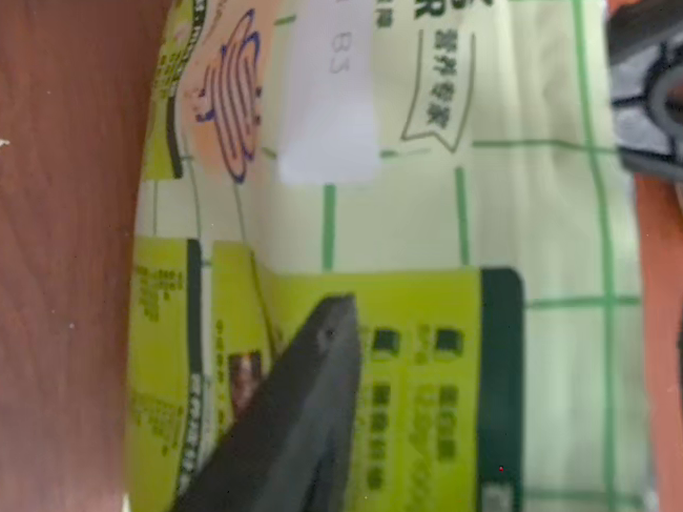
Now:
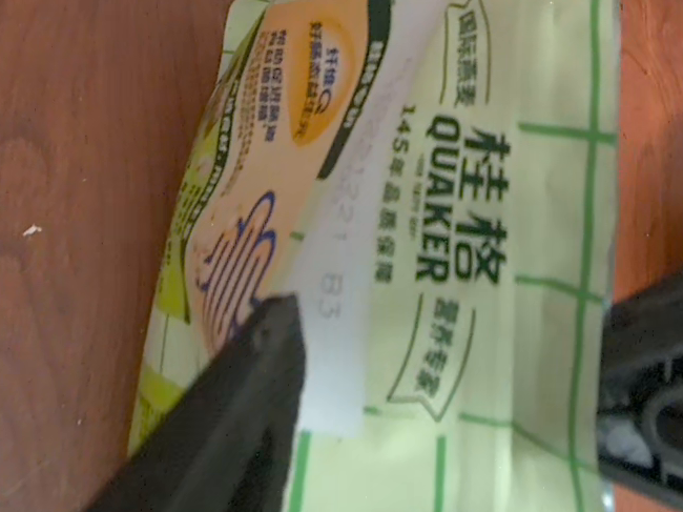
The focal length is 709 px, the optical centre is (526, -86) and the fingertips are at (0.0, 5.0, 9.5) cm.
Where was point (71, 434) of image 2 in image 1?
[64, 338]
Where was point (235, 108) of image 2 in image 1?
out of view
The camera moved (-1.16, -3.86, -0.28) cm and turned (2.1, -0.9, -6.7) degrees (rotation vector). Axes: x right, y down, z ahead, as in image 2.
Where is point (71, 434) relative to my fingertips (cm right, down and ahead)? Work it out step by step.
In image 1: (64, 338)
Lens distortion: small
Corrected for the turn = (64, 338) rotated by (-2.1, 0.9, 6.7) degrees = (22, 312)
Disparity in y = 312 - 434 = -122 px
Pixels from centre = 312 - (-86) = 398 px
Depth = (focal length * move down - pixels from centre * move ahead) / disparity = (709 * (-3.86) - 398 * (-0.28)) / (-122) = (-2736.74 - (-111.44)) / (-122) = -2625.3 / (-122) = 21.5 cm
Right of the camera ≈ -13.8 cm
Down from the camera ≈ 14.8 cm
Offset = (right, down, depth) - fingertips = (-13.8, 14.8, 21.5) - (0.0, 5.0, 9.5) = (-13.8, 9.8, 12.0) cm
Would the fingertips close on that exact spot? no
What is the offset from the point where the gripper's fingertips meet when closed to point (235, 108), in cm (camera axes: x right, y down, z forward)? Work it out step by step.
In image 1: out of view, so can't triangulate
Depth by eye ≈ 18.4 cm
Right of the camera ≈ -7.5 cm
Down from the camera ≈ 4.7 cm
Offset = (right, down, depth) - fingertips = (-7.5, 4.7, 18.4) - (0.0, 5.0, 9.5) = (-7.5, -0.3, 8.9) cm
Would the fingertips close on that exact spot? no
